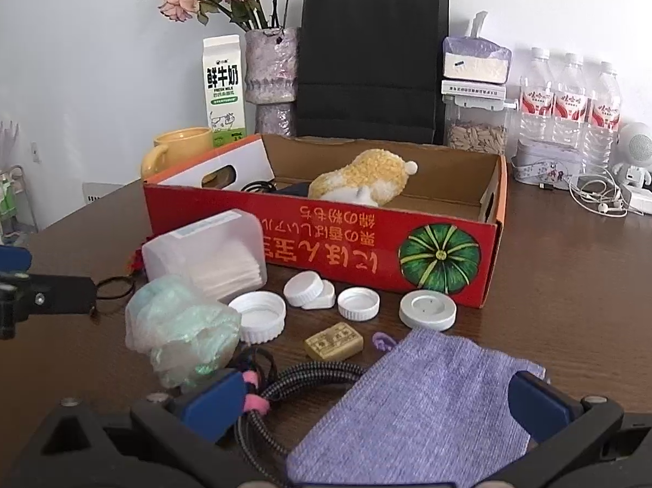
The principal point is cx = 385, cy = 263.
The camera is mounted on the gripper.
Query: With the camera at the origin and axes x right, y up, z backward, what are the coordinates of the lilac fabric pouch in millimeters?
Result: 25, -71, -198
